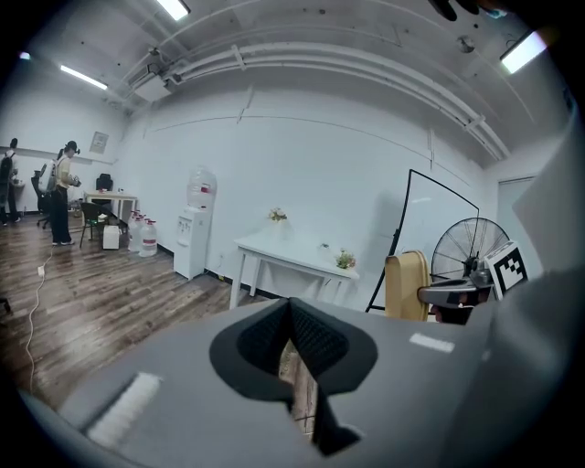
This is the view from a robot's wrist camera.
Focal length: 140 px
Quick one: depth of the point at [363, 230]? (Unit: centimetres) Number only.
137.1
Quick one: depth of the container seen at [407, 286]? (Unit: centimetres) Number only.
19.8
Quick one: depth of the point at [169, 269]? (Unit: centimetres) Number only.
143.9
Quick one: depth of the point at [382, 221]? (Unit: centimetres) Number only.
133.4
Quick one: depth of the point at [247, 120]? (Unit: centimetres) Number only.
143.1
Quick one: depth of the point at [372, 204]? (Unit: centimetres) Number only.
133.3
